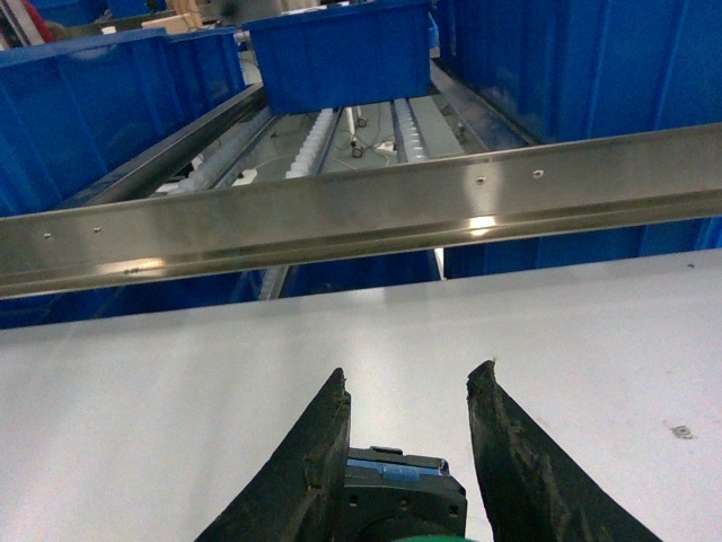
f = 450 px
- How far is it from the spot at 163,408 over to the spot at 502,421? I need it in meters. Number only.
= 0.475
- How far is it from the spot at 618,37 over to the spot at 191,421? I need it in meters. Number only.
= 0.541
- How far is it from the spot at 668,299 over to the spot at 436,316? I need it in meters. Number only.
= 0.256
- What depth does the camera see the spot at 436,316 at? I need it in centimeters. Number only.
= 52.1
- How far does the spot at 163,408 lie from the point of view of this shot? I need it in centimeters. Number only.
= 47.7
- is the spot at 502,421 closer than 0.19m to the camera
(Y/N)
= Y
